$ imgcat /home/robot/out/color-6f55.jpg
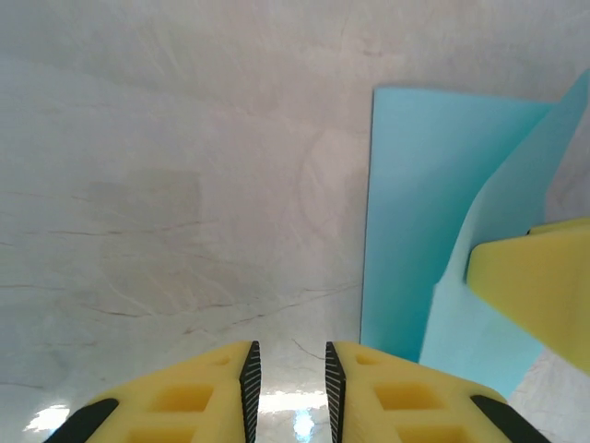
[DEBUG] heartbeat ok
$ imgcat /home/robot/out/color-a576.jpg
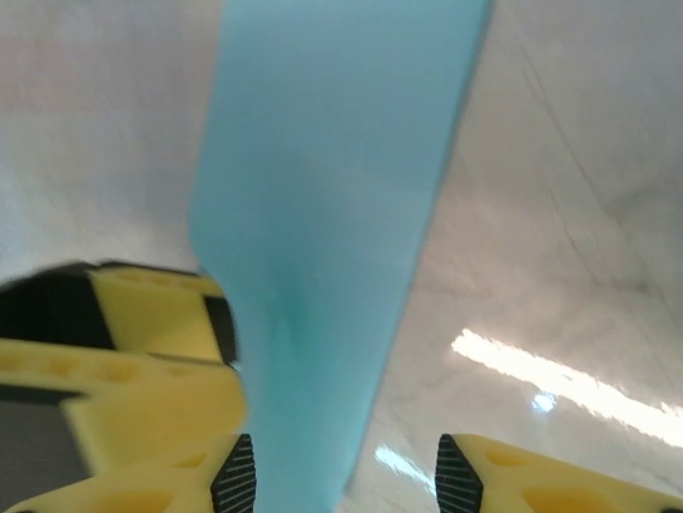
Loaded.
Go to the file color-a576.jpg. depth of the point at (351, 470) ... 0.190m.
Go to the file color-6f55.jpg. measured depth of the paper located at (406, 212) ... 0.134m.
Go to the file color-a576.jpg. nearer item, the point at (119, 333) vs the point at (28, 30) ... The point at (119, 333).
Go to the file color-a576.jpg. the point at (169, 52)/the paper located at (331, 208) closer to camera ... The paper located at (331, 208).
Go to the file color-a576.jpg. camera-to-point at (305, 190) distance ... 0.170m.
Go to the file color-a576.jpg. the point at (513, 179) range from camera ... 0.121m.
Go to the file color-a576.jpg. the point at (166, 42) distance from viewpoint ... 0.203m.
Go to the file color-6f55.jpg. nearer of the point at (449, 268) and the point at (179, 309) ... The point at (179, 309).
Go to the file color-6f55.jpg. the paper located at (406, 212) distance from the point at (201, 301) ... 0.079m.
